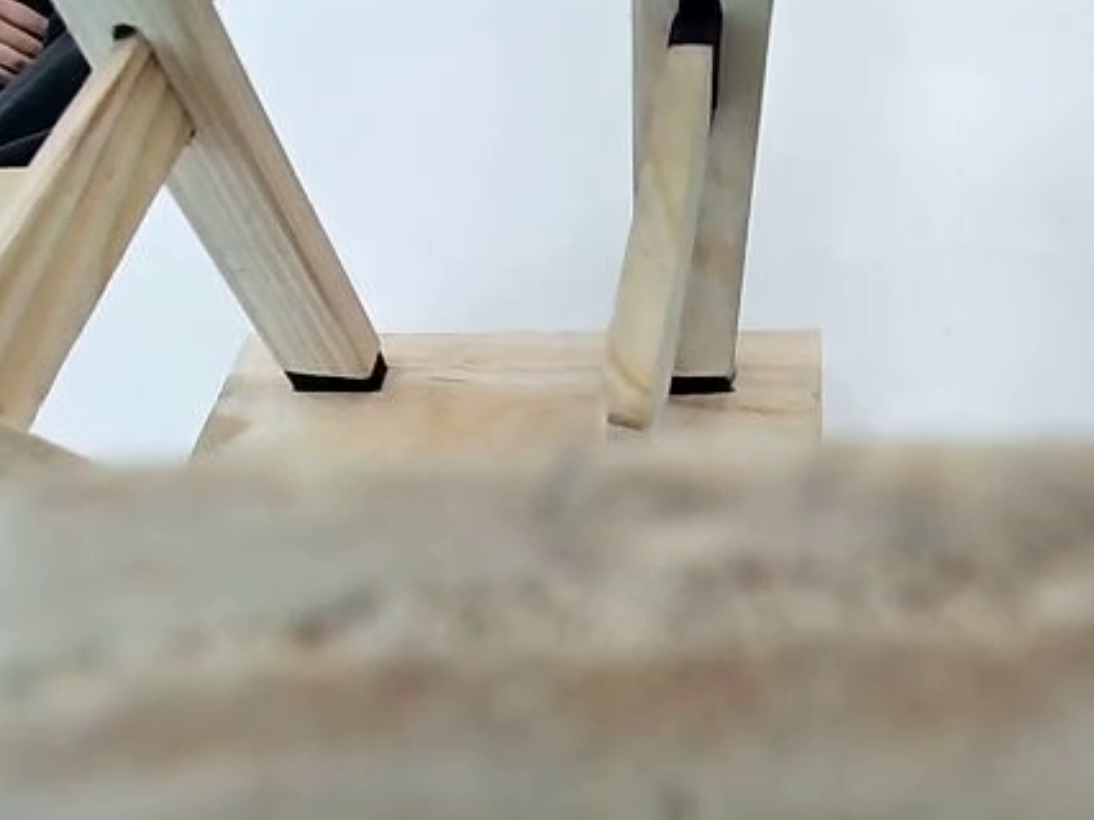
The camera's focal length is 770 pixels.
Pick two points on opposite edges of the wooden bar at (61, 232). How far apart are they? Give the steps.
True size ≈ 2.4 cm
Endpoints: (13, 201), (116, 268)
Apparent size = √((116 - 13)² + (268 - 201)²) = 123 px
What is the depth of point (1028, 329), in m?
0.311
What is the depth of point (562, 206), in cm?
37.6
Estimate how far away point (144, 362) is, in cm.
34.9
